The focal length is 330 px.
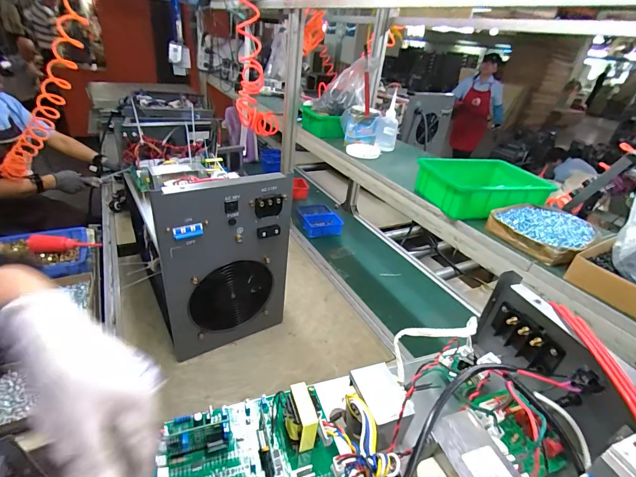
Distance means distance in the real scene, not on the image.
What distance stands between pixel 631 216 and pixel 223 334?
82.8 centimetres

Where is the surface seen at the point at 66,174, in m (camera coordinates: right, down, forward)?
(-1.099, -0.282, 1.463)

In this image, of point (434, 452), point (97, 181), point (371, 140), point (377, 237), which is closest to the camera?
point (434, 452)

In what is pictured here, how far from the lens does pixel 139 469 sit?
0.239 meters

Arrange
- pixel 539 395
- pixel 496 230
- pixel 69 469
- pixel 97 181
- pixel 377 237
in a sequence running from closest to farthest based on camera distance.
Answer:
pixel 69 469
pixel 539 395
pixel 496 230
pixel 377 237
pixel 97 181

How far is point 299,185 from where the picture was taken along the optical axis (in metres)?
1.691

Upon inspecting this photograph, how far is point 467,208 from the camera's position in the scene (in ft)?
2.180

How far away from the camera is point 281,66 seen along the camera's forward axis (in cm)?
207.8

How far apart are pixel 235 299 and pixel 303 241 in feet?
1.859

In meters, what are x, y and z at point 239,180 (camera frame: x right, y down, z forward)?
(-0.152, -0.112, 0.651)

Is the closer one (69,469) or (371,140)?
(69,469)

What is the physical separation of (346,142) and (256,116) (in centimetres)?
43.3

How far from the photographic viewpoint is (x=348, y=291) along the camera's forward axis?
3.609 ft

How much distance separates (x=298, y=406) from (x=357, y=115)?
86.9 cm

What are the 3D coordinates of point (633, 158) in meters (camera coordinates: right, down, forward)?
(0.786, -0.199, 0.834)

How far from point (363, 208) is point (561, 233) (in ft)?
3.682

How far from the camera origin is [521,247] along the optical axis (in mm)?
584

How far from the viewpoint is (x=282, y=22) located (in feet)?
6.659

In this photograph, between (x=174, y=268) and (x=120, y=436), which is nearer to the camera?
(x=120, y=436)

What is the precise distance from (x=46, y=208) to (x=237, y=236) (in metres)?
1.555

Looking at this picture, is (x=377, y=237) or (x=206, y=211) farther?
(x=377, y=237)

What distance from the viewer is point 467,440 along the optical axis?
0.941 ft

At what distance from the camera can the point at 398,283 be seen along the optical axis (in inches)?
45.91
